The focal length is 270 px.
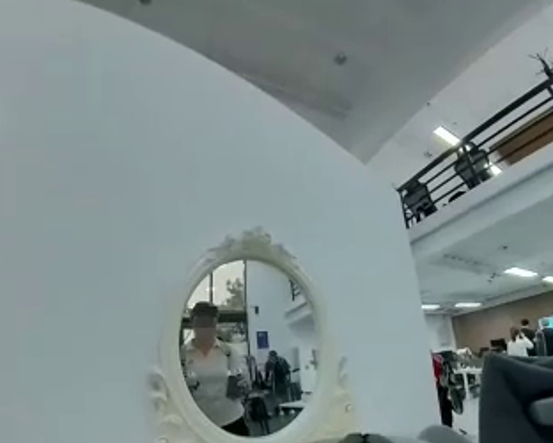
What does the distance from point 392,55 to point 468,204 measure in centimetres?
290.5

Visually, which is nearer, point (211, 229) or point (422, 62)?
point (211, 229)

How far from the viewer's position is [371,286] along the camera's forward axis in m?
1.04

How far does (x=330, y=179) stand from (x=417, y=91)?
428.5cm

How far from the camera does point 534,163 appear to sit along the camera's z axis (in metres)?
1.94

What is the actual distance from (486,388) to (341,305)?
2.639 feet

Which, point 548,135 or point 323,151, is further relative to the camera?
point 548,135

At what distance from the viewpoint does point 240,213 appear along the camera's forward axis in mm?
980

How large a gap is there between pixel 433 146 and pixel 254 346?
18.547 ft

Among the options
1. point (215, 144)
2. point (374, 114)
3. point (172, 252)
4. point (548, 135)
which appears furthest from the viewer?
point (374, 114)

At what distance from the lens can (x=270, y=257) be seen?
3.012 feet

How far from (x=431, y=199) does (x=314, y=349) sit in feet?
11.44

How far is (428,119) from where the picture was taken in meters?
4.63

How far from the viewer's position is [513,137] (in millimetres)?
2501

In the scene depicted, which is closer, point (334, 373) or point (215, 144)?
point (334, 373)

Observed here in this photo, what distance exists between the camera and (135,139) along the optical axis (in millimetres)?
997

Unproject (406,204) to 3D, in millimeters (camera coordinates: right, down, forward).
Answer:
(1939, -334, 3843)

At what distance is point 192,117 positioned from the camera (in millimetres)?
1133

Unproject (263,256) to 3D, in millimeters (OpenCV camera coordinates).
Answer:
(-46, 113, 914)

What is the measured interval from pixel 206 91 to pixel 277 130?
35.9cm

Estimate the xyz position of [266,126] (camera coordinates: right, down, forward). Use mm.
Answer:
(-52, -426, 1266)

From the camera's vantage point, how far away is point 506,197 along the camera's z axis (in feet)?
7.30

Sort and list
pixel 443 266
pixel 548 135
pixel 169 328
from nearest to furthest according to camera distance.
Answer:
pixel 169 328 < pixel 548 135 < pixel 443 266
